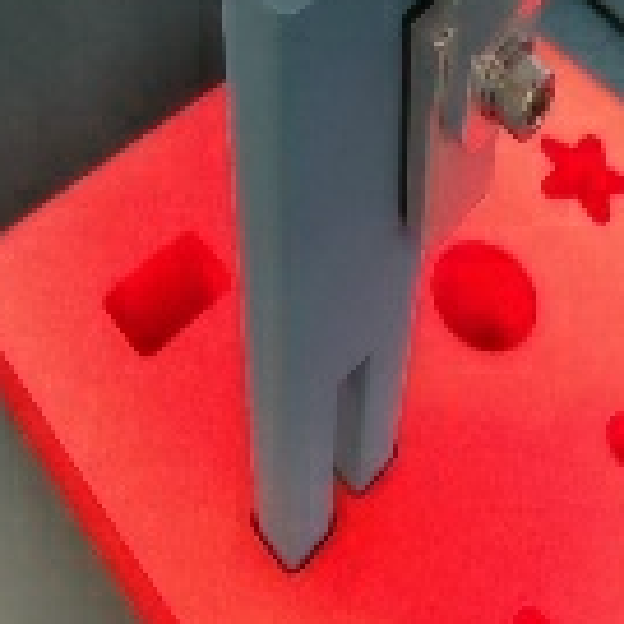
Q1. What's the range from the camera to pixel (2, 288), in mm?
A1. roughly 224 millimeters

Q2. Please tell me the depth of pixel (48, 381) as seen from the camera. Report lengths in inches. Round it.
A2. roughly 8 inches

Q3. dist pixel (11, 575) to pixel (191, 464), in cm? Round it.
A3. roughly 8 centimeters

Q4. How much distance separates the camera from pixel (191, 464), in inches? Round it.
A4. roughly 8 inches

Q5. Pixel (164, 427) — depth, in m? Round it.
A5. roughly 0.20 meters

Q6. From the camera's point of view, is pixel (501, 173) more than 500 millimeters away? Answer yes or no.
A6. no

